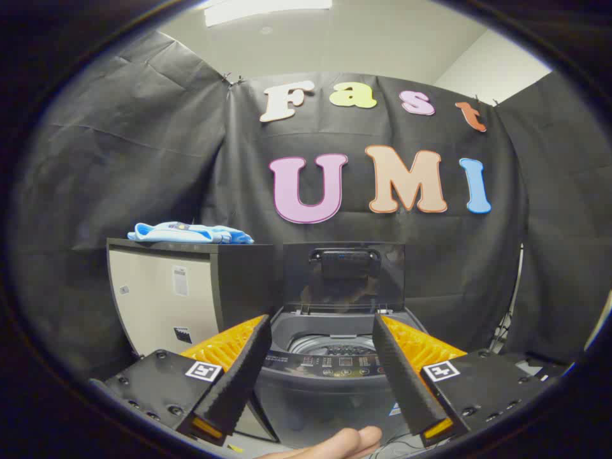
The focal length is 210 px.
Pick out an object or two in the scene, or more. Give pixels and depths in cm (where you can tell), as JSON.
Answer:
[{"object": "bright ceiling lamp", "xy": [266, 10]}, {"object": "washing machine", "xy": [324, 382], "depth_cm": 23.8}, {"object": "blue clothes", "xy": [190, 232], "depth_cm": 32.2}, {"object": "cabinet", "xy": [183, 300], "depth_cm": 30.1}]

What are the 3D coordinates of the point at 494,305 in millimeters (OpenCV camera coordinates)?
(873, 404, 614)

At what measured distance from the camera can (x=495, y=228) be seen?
25.03 inches

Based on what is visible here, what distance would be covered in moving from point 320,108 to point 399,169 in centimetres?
49.7

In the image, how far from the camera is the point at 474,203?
0.66 meters

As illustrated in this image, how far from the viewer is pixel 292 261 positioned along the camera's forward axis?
1.868ft

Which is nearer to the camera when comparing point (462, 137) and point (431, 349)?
point (431, 349)

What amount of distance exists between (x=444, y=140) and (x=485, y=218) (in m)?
0.44

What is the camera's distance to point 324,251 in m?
0.55

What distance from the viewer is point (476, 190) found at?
662mm

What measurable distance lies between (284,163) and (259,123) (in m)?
0.31

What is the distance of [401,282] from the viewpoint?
1.688 ft

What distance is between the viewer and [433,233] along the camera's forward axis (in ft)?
2.27

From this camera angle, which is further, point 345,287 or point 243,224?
point 243,224

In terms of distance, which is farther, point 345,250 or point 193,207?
point 193,207

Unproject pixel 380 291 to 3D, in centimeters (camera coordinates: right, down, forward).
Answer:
(20.1, 19.6, 52.3)

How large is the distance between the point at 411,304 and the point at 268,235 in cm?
64.5

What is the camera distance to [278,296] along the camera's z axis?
0.57m
